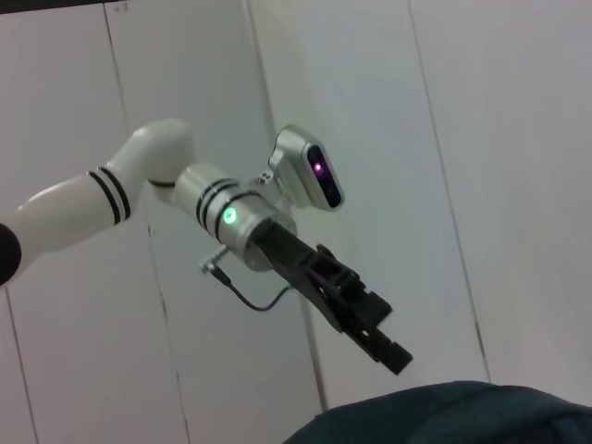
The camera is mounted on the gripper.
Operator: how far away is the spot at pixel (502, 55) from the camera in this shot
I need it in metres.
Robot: approx. 0.609 m
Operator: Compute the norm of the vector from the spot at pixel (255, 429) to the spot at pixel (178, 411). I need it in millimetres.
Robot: approx. 198 mm
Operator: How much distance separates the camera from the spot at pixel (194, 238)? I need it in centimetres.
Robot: approx. 136.8 cm
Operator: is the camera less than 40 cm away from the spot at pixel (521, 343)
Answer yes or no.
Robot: no
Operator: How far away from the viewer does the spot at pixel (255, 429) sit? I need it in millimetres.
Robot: approx. 1425 mm
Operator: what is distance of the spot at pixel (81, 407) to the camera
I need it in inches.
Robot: approx. 53.2 in
